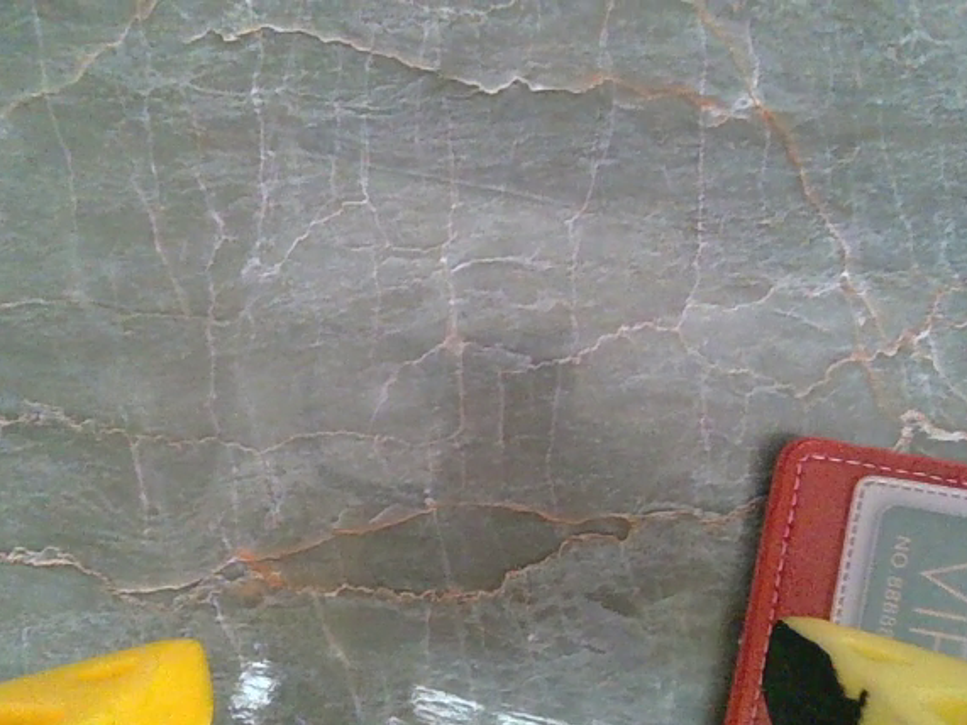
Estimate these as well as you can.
> What's the remaining forward stroke to the red card holder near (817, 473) in cm?
3.1 centimeters more.
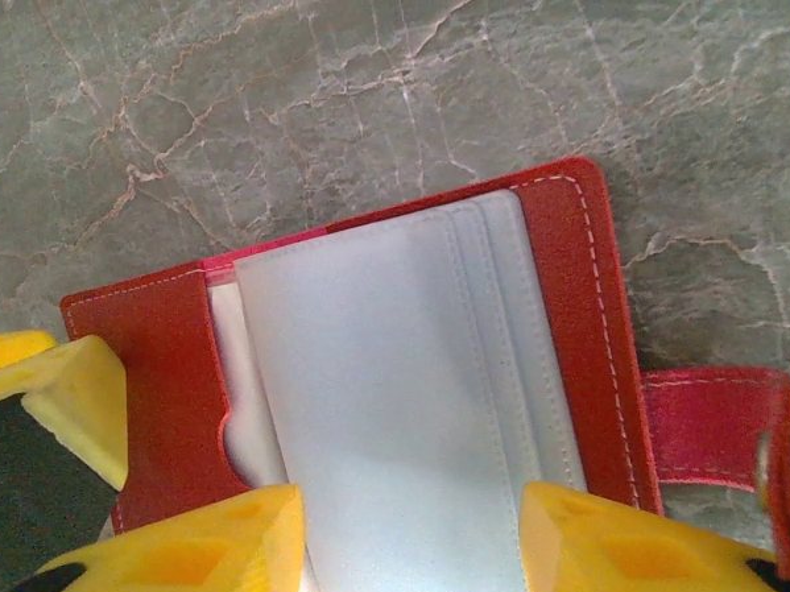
> What's the remaining forward stroke to the red card holder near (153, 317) in cm?
5.7 centimeters more.
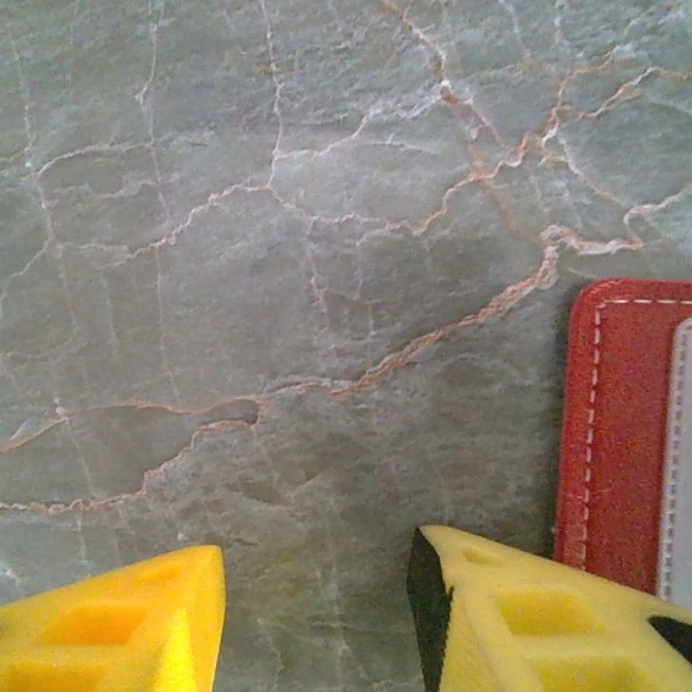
> What's the remaining forward stroke to the red card holder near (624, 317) in cm?
0.8 centimeters more.
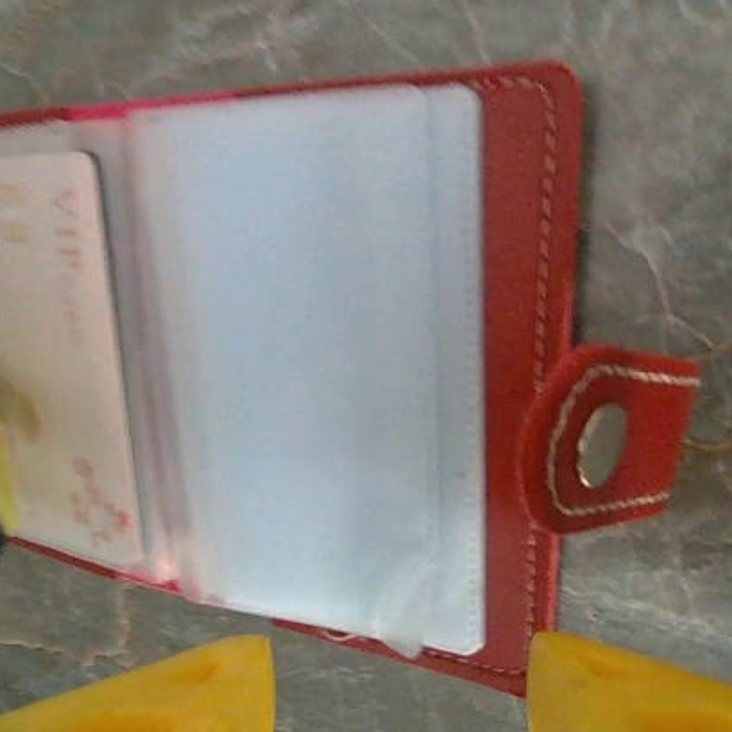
> What's the remaining forward stroke to the wallet in cm?
5.1 centimeters more.
